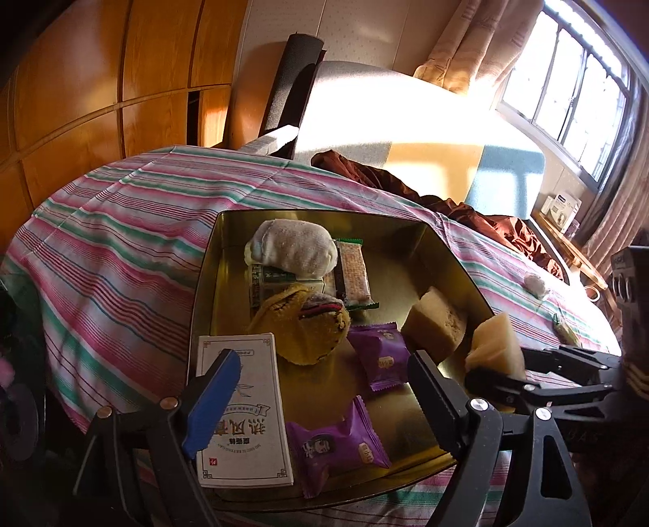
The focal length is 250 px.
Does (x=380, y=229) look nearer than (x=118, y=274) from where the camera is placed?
No

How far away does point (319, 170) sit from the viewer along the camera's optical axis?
49.0cm

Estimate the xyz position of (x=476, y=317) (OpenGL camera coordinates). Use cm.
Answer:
(17.3, -3.8, -24.0)

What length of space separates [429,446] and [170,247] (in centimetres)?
35.2

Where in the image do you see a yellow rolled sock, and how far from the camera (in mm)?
(308, 324), 177 mm

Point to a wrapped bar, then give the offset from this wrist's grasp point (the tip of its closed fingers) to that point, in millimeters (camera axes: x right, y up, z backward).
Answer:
(353,275), offset (32, 43, -135)

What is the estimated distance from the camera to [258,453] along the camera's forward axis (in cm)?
10.5

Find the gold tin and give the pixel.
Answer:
(210, 283)

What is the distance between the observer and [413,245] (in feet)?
1.130

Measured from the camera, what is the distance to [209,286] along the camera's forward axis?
0.215 metres

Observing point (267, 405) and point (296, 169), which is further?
point (296, 169)

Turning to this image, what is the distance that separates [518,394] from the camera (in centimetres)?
9.8

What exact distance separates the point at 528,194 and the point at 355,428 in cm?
125.6

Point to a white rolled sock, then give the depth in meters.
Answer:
(292, 247), 0.211 meters

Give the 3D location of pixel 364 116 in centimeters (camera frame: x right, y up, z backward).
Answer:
(16.6, 66.4, -81.7)

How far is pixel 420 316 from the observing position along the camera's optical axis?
8.73 inches

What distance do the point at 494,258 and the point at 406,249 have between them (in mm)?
239

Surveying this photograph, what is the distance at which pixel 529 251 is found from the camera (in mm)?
634

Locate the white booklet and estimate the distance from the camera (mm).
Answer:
[243, 409], 122 mm

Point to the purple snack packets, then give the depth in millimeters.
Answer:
[336, 445], 128 millimeters

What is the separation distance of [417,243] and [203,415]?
1.118 feet

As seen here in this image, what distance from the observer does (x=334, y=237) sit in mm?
318
